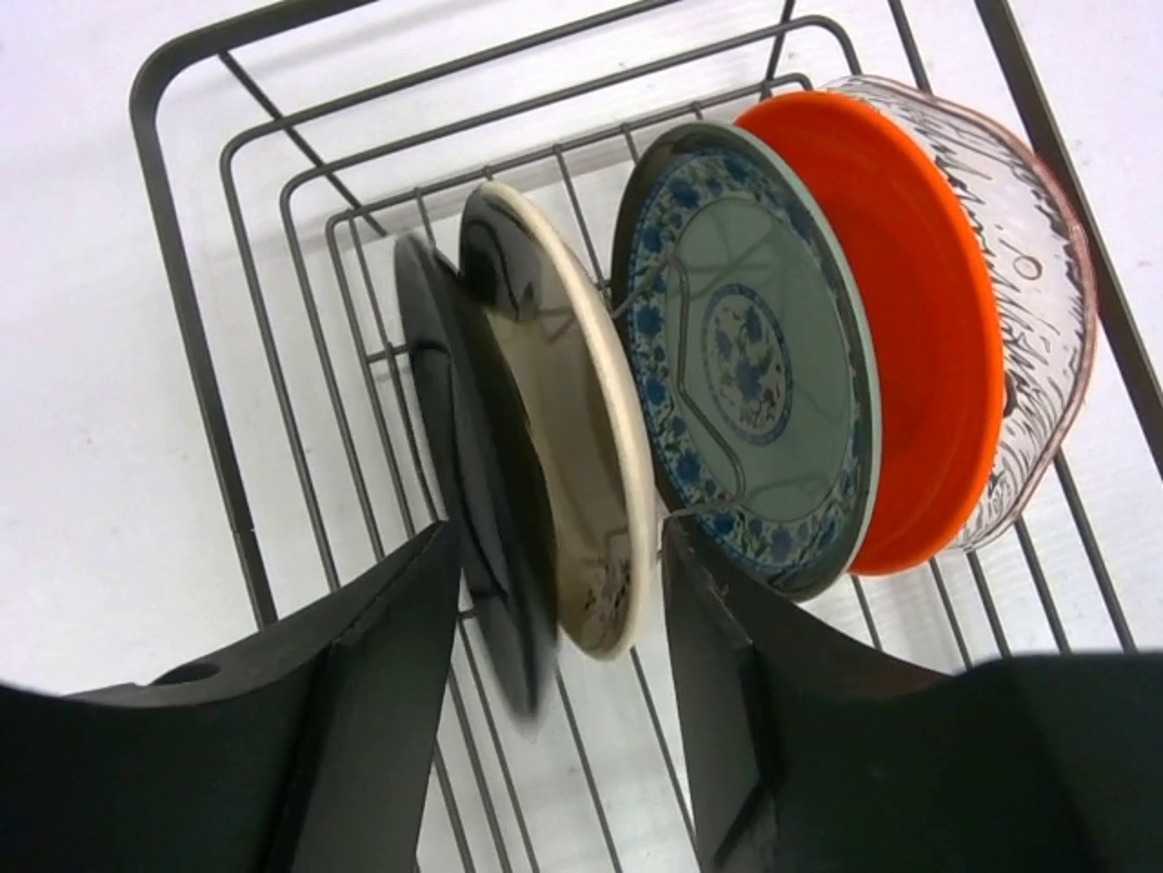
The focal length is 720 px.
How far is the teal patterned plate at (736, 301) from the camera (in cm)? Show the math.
Physical span ≈ 14.0 cm
Opposite edges: (692, 124), (811, 595)
Span in the image = √((811 - 692)² + (595 - 124)²) = 486 px
Depth = focal length · physical span / span in the image = 720 · 14.0 / 486 = 20.7 cm
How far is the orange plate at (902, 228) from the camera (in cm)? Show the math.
Physical span ≈ 12.1 cm
Opposite edges: (835, 94), (951, 540)
Span in the image = √((951 - 835)² + (540 - 94)²) = 461 px
Depth = focal length · physical span / span in the image = 720 · 12.1 / 461 = 18.9 cm
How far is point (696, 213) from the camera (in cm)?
23.0
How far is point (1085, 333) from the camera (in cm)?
16.7
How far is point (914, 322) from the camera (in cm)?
18.6
